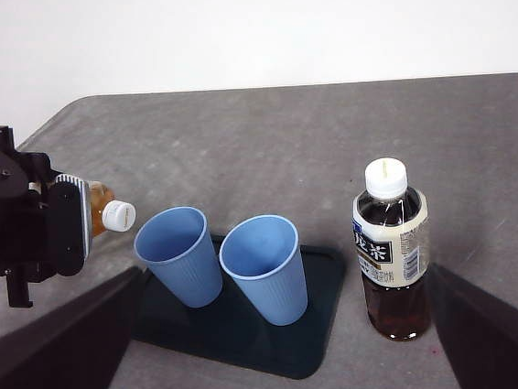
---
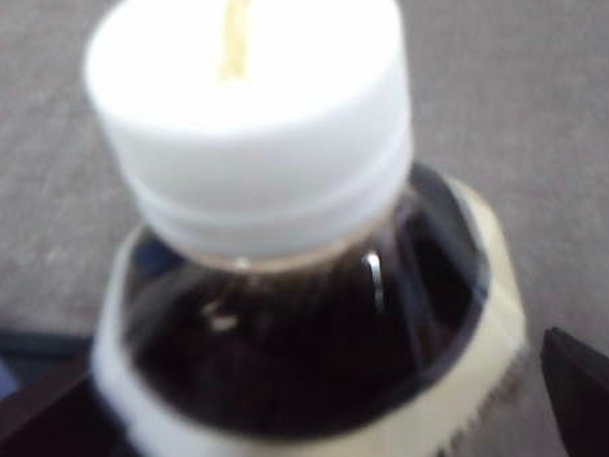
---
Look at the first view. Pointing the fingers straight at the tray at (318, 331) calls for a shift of 0.036 meters right and 0.242 meters down.
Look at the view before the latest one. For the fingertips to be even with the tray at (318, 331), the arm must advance 0.251 meters.
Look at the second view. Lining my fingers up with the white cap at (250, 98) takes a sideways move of 0.009 meters left.
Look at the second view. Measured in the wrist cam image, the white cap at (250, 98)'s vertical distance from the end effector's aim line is 0.061 meters up.
